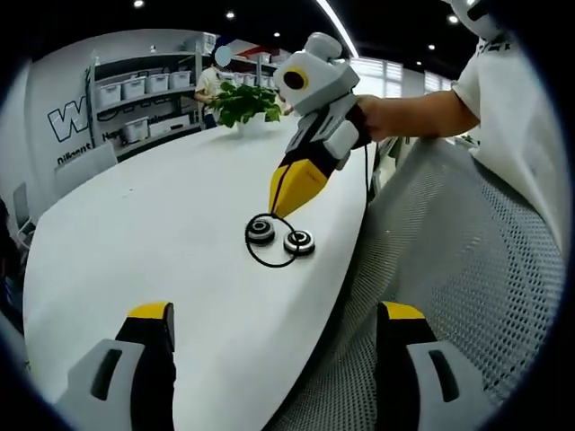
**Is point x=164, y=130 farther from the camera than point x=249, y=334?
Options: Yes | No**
Yes

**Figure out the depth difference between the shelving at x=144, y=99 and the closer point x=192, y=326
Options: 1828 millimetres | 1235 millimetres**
1235 millimetres

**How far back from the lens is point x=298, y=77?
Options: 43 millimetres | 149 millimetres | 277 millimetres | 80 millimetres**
149 millimetres

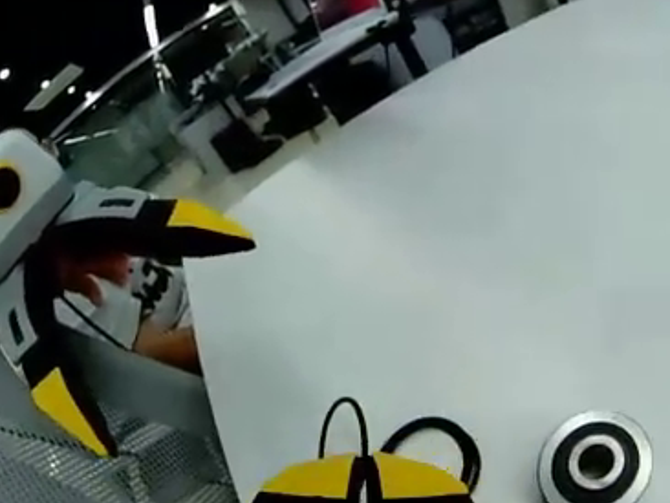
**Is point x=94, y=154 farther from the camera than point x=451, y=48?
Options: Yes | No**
Yes

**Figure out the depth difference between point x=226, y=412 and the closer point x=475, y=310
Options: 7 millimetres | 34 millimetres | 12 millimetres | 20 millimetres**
34 millimetres

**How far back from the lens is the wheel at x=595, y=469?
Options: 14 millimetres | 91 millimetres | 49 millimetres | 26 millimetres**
91 millimetres

